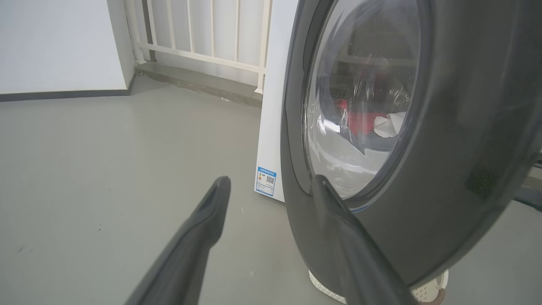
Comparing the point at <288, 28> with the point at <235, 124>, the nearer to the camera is the point at <288, 28>.
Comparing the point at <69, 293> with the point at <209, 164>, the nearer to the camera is the point at <69, 293>.
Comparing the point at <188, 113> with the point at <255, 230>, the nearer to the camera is the point at <255, 230>.
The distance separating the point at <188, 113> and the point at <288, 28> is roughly 1036 millimetres.
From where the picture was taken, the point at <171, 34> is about 1485 millimetres away.
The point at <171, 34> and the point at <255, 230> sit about 1586 millimetres from each other.
